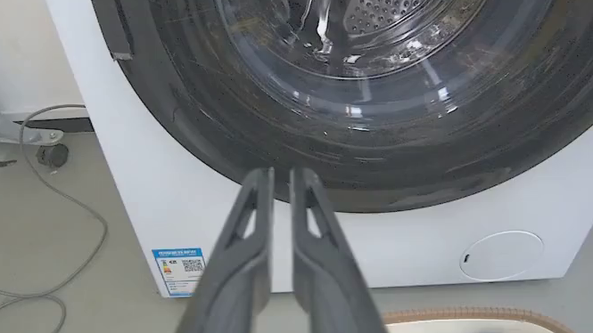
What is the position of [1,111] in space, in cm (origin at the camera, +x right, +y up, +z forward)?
(-73.4, 13.6, 105.4)

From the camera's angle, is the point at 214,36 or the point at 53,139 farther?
the point at 53,139

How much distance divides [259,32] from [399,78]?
0.519 feet

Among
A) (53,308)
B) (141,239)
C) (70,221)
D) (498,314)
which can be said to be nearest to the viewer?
(498,314)

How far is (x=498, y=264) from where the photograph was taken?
2.054 feet

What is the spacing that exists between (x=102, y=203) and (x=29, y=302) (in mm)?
235

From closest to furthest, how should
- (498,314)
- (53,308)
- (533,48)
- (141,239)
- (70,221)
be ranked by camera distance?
(533,48)
(498,314)
(141,239)
(53,308)
(70,221)

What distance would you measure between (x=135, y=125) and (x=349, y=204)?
0.247 metres

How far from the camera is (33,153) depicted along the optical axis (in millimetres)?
1042

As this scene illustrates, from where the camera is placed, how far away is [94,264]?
0.769 meters

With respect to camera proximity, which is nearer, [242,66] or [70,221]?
[242,66]

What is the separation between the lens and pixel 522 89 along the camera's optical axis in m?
0.411

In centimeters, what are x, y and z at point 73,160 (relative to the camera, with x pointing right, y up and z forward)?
(-52.7, 1.3, 101.4)

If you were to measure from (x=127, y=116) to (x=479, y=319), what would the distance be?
0.443 metres

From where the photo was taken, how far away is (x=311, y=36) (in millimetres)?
449

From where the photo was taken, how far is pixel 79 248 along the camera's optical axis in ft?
2.624

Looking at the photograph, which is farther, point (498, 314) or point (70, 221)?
point (70, 221)

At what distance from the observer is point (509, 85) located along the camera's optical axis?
0.414 m

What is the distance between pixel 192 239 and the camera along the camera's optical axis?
22.80 inches

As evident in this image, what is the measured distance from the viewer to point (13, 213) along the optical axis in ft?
2.935

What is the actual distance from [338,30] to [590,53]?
233 mm

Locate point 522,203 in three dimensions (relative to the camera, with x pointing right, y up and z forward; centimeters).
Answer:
(28.3, -4.7, 54.6)

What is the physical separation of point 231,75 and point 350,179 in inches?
6.57
